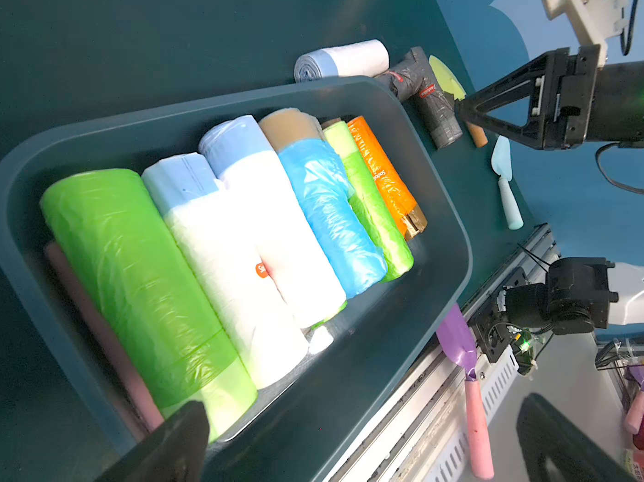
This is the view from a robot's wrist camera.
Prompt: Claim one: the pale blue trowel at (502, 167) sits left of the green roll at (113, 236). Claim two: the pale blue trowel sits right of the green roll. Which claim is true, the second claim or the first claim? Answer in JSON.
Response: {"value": "the second claim"}

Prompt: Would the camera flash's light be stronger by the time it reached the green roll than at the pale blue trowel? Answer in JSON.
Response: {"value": "yes"}

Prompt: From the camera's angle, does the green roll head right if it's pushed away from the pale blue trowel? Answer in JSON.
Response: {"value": "no"}

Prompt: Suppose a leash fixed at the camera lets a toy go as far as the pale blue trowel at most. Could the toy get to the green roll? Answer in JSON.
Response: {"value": "yes"}

